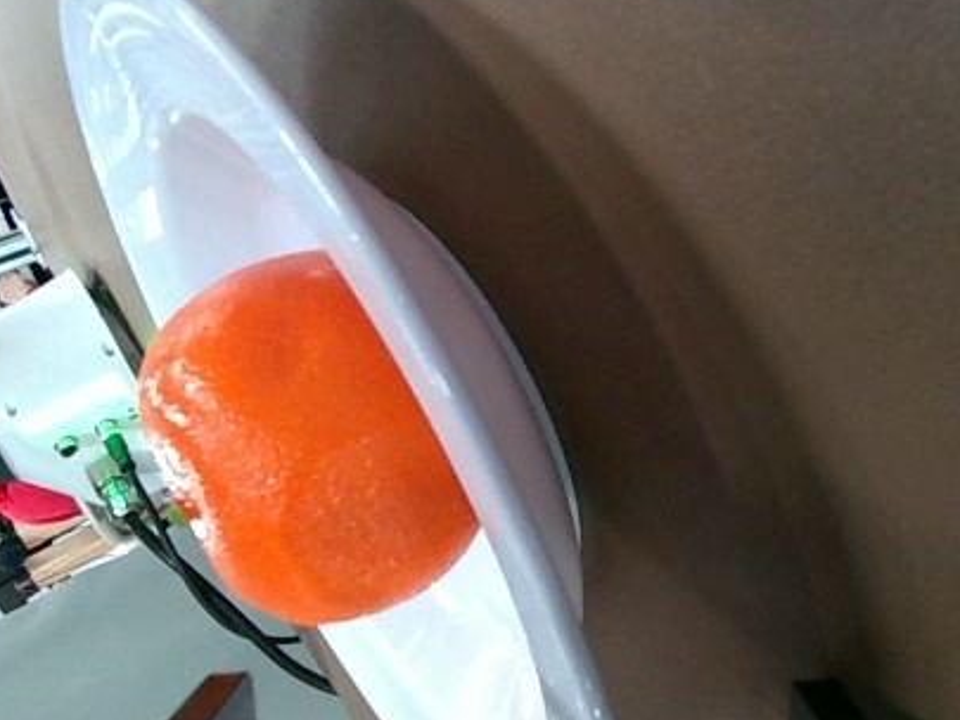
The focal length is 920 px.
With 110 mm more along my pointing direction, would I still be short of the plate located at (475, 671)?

No

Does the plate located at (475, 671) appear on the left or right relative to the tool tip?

Left

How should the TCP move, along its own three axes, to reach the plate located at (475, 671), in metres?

0.016 m left; 0.026 m down; 0.058 m forward

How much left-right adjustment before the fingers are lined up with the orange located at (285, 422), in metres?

0.039 m left

